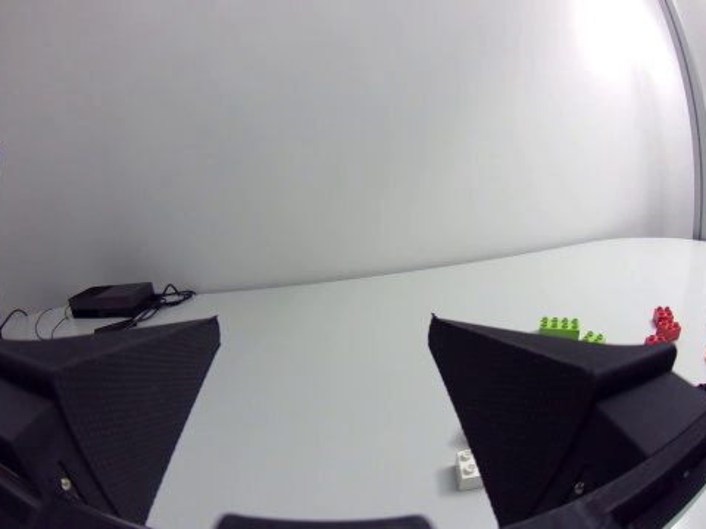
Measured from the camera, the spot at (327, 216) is 77.2 centimetres away.
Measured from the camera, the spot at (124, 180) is 71.5 centimetres away.
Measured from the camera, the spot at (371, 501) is 22.4 centimetres away.
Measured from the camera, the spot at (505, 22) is 64.1 centimetres away.
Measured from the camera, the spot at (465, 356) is 9.4 centimetres away.
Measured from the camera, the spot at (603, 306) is 45.2 centimetres away.
